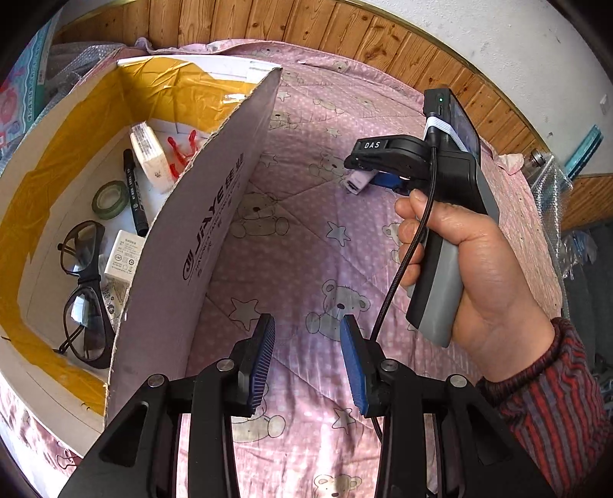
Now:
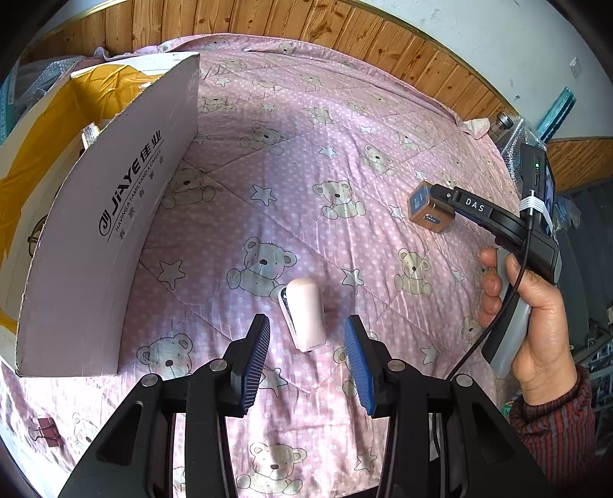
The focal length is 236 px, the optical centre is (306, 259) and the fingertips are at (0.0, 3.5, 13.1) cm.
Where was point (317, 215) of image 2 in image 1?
[386, 258]
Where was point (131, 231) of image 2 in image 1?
[206, 267]
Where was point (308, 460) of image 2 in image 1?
[362, 486]
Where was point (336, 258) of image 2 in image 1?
[403, 304]
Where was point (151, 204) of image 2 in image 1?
[222, 234]
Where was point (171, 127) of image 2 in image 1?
[251, 148]
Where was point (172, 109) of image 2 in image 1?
[255, 128]
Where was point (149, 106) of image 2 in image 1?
[240, 125]
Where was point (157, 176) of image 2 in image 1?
[232, 203]
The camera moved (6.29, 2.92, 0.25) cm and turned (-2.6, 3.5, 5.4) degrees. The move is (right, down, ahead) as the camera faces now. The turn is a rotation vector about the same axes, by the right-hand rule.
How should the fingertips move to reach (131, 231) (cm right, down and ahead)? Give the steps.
Match in image 1: (206, 267)
Lens distortion: too large to triangulate
Depth ≈ 15.8 cm
Right of the camera ≈ -14.7 cm
Down from the camera ≈ -2.3 cm
From the fingertips = (right, down, depth) − fingertips = (-14.7, -2.3, 15.8) − (0.0, 3.5, 13.1) = (-14.7, -5.8, 2.7) cm
Would closing now pinch that exact spot? no
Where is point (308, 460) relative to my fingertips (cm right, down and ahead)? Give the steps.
Match in image 1: (362, 486)
Lens distortion: too large to triangulate
Depth ≈ 15.2 cm
Right of the camera ≈ 0.2 cm
Down from the camera ≈ 17.7 cm
From the fingertips = (right, down, depth) − fingertips = (0.2, 17.7, 15.2) − (0.0, 3.5, 13.1) = (0.2, 14.2, 2.1) cm
Would closing now pinch that exact spot? no
